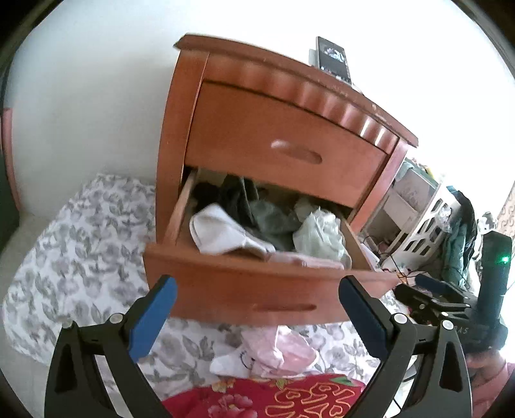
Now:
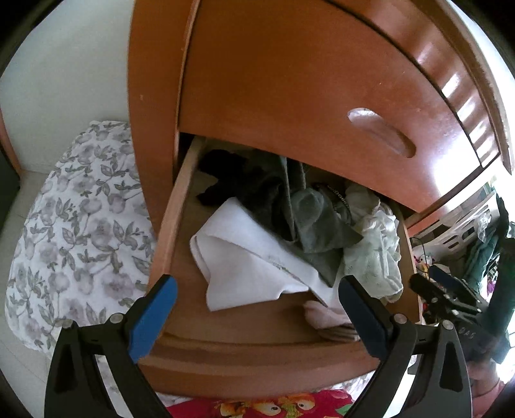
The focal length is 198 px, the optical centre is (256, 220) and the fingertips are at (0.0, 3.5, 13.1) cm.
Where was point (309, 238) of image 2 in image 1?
[263, 223]
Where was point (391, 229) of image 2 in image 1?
[329, 220]
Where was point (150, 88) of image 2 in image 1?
[172, 139]
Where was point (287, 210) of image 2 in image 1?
[246, 205]
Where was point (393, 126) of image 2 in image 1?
[302, 146]
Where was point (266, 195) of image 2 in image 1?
[232, 196]
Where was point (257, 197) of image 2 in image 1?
[227, 198]
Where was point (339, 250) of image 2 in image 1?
[289, 234]
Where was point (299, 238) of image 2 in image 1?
[256, 223]
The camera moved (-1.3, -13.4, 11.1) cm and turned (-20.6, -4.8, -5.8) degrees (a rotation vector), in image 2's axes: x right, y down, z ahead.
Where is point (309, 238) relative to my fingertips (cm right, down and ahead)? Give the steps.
Match in image 1: (263, 223)
Lens distortion: small
Without the rotation = (263, 223) rotated by (20.6, 4.8, 5.8) degrees = (284, 150)
Shift in y = 150 − 238 = -88 px
Pixels from centre = 150 − 220 = -70 px
Depth = (focal length × move down − pixels from centre × move ahead) / shift = (198 × (-13.4) − (-70) × 11.1) / (-88) = (-2653.2 − (-777)) / (-88) = -1876.2 / (-88) = 21.3 cm
Right of the camera = (x − centre x) × depth / focal length = (309 − 256) × 21.3 / 198 = 5.7 cm
Down from the camera = (y − centre y) × depth / focal length = (238 − 220) × 21.3 / 198 = 1.9 cm
From the fingertips = (right, down, depth) − fingertips = (5.7, 1.9, 21.3) − (0.0, 3.5, 13.1) = (5.7, -1.6, 8.2) cm
Between the fingers? no
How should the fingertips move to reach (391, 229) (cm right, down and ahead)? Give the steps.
Match in image 1: (329, 220)
Lens distortion: large, but it has little effect on this depth
Without the rotation = (329, 220) rotated by (20.6, 4.8, 5.8) degrees = (357, 154)
Shift in y = 154 − 229 = -75 px
Pixels from centre = 154 − 220 = -66 px
Depth = (focal length × move down − pixels from centre × move ahead) / shift = (198 × (-13.4) − (-66) × 11.1) / (-75) = (-2653.2 − (-732.6)) / (-75) = -1920.6 / (-75) = 25.6 cm
Right of the camera ≈ 21.0 cm
Down from the camera ≈ 1.3 cm
From the fingertips = (right, down, depth) − fingertips = (21.0, 1.3, 25.6) − (0.0, 3.5, 13.1) = (21.0, -2.2, 12.5) cm
Between the fingers? no
